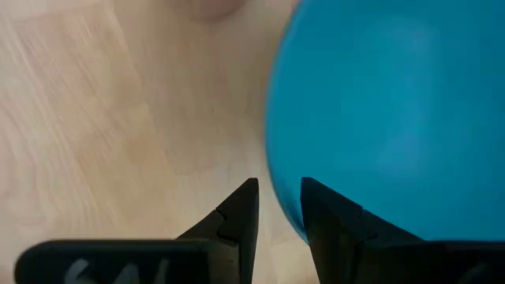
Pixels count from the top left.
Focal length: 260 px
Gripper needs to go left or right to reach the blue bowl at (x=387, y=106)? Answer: right
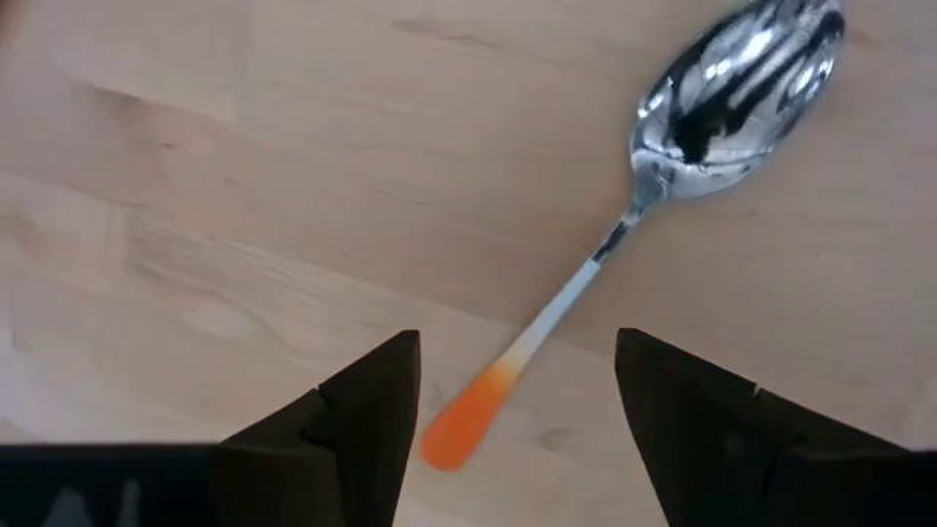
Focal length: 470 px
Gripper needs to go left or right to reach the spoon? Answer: right
